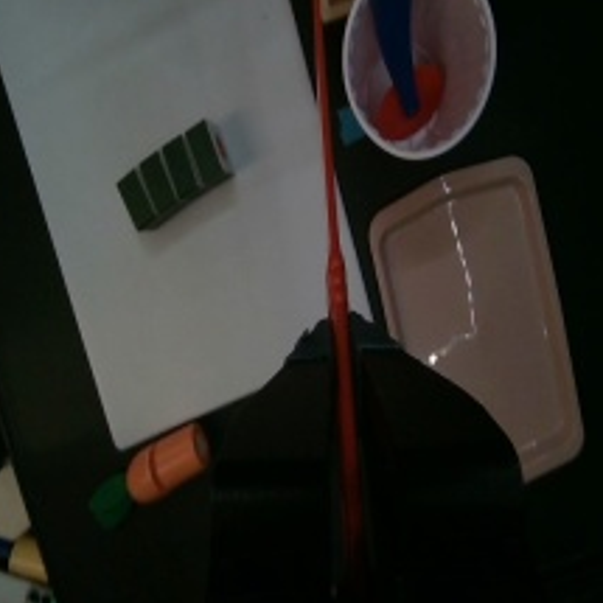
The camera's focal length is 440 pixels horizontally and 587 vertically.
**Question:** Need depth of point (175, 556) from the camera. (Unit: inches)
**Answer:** 18.0

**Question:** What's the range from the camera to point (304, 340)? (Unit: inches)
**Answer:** 4.7

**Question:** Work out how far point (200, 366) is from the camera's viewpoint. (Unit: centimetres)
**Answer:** 43.3

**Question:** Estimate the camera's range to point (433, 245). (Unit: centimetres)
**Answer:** 40.0

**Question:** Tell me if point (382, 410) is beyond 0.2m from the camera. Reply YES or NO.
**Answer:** NO

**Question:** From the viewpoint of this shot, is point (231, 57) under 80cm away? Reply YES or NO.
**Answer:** YES

